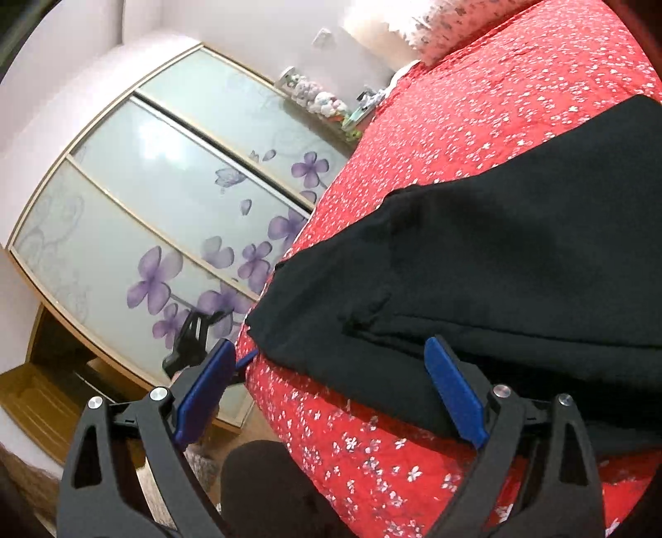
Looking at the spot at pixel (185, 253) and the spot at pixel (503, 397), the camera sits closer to the spot at pixel (503, 397).
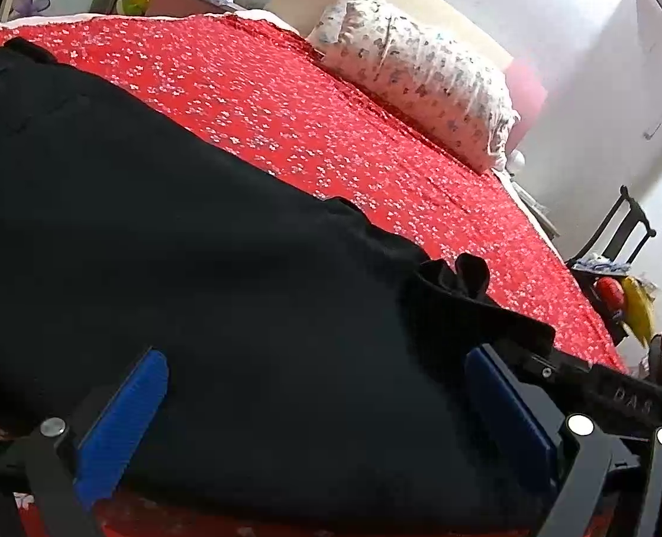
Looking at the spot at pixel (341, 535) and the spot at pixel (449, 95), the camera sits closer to the spot at pixel (341, 535).
